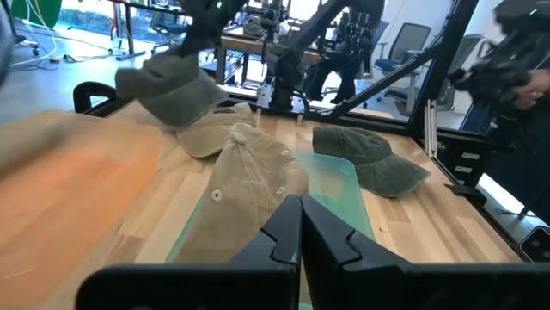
Input: which is deeper the surface at (27, 154) or the surface at (379, 246)
Format: JSON
Output: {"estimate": "surface at (27, 154)"}
Input: Could you check which is nearer to the camera, the surface at (510, 189) or the surface at (45, 257)? Format: JSON
Output: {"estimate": "surface at (45, 257)"}
Input: What's the distance to the surface at (119, 211) from the camera position (metres)? Format: JSON
Output: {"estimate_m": 0.35}
Input: Give me the depth of the surface at (399, 169). Report lengths in metres. Format: JSON
Output: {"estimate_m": 0.49}
Input: Does the surface at (204, 244) fall at a range of less than 0.3 m from the camera? Format: JSON
Output: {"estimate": true}
